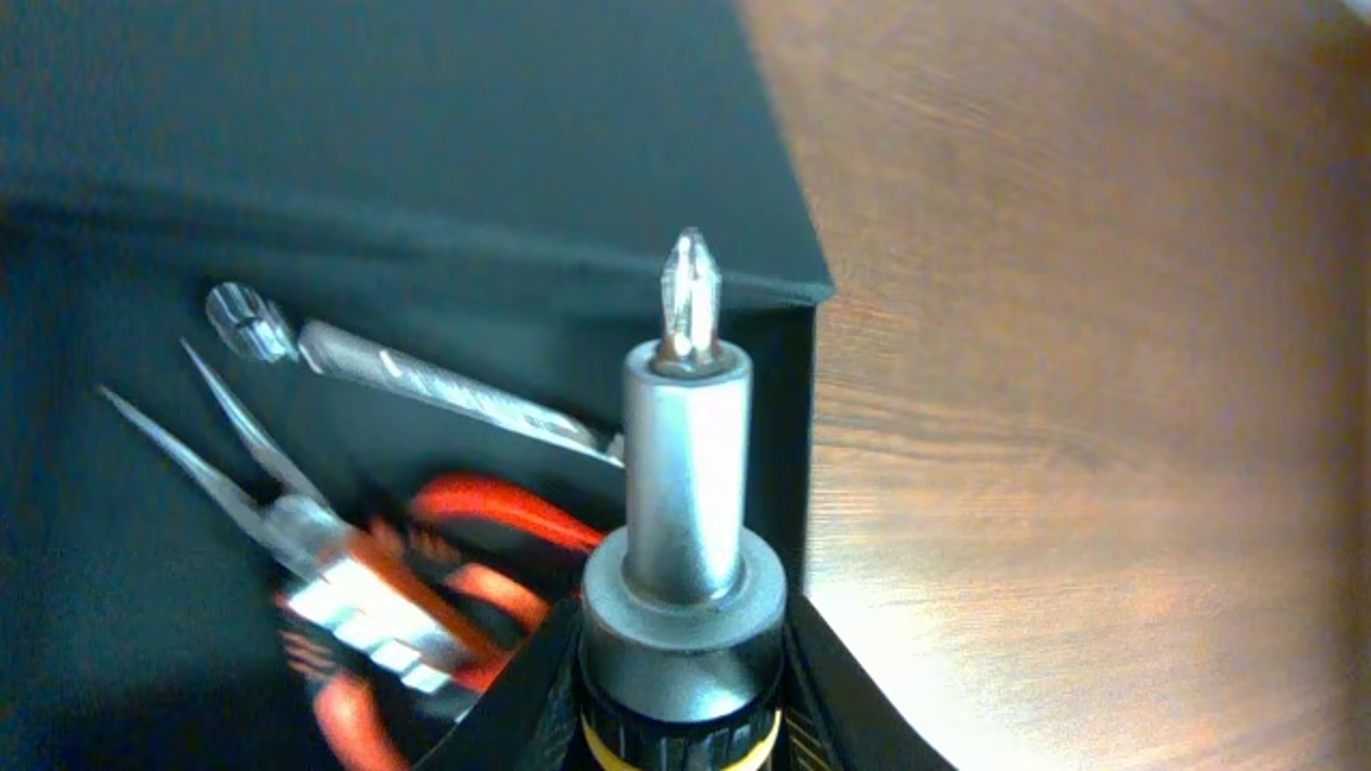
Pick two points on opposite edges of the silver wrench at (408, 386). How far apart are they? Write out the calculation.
True size ≈ 11.6 cm
Endpoints: (205, 306), (556, 445)
Apparent size = √((556 - 205)² + (445 - 306)²) = 378 px
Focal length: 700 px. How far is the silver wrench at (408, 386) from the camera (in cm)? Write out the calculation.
Distance from the camera = focal length × true size / apparent size = 700 × 11.6 / 378 = 21.5 cm
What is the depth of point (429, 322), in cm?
23.4
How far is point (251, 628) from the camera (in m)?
0.208
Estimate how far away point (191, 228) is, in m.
0.144
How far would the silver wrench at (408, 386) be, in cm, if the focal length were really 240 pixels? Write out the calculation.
Distance from the camera = focal length × true size / apparent size = 240 × 11.6 / 378 = 7.4 cm
